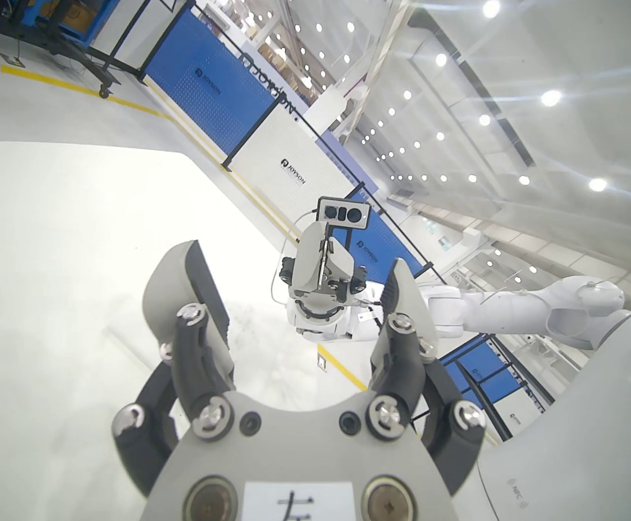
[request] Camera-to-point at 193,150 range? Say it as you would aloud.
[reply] two hundred fifty-four centimetres
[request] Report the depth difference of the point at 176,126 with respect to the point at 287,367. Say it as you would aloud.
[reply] two hundred nineteen centimetres
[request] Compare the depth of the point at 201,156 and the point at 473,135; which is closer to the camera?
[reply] the point at 201,156
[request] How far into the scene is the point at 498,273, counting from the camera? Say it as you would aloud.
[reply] five hundred thirty-five centimetres
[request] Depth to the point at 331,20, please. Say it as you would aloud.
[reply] four hundred seventy-two centimetres
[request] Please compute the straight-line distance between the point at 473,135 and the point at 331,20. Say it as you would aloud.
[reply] three hundred eighty-five centimetres
